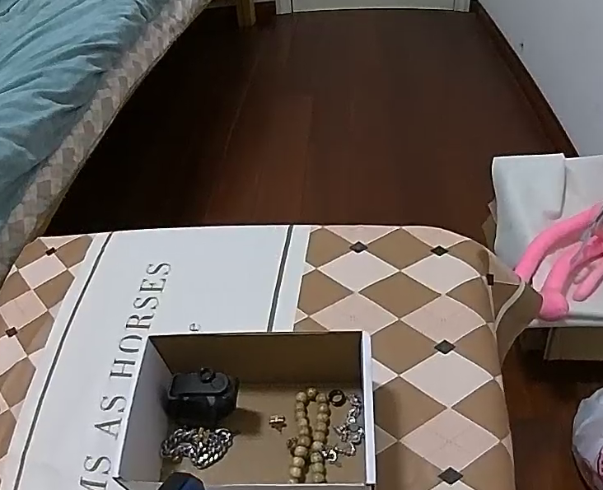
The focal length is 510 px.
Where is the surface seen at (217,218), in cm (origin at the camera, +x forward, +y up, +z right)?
(129.5, 7.1, -21.5)

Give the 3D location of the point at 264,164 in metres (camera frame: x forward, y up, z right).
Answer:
(1.441, 0.230, -0.111)

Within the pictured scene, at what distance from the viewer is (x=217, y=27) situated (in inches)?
92.45

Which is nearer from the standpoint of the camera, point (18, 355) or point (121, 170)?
point (18, 355)

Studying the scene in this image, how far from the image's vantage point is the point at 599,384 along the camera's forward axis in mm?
820

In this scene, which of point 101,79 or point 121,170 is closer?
point 101,79

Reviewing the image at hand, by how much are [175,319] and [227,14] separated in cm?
225.0

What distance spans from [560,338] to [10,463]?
0.813 m

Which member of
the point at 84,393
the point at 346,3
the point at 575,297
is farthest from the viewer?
the point at 346,3

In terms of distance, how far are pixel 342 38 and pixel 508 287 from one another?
5.943 ft

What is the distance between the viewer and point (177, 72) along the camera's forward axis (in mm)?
1993

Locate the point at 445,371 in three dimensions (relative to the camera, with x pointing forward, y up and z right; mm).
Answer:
(413, -108, 122)

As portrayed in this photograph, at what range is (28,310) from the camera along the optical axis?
1.741 ft

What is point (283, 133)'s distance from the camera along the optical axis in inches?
60.97

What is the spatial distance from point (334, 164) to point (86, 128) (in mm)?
732

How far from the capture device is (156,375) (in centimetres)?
39.5

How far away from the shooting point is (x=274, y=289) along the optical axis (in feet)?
1.650

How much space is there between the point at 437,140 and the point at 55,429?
1.302 metres

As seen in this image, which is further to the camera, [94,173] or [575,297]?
[94,173]

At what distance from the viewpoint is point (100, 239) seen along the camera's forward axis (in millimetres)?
596

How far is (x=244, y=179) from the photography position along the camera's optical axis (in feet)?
4.583

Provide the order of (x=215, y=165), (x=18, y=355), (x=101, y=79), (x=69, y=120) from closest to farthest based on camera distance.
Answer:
(x=18, y=355), (x=69, y=120), (x=101, y=79), (x=215, y=165)

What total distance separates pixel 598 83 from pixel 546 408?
81.7cm
